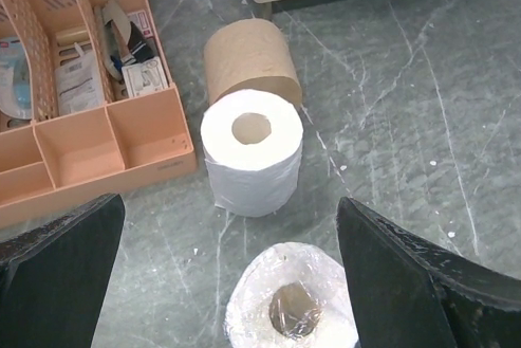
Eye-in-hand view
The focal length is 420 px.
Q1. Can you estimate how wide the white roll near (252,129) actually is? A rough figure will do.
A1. 9 centimetres

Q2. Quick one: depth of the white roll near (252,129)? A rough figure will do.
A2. 44 centimetres

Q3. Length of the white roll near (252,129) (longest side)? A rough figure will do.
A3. 14 centimetres

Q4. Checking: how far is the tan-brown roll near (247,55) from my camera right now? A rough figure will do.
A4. 48 centimetres

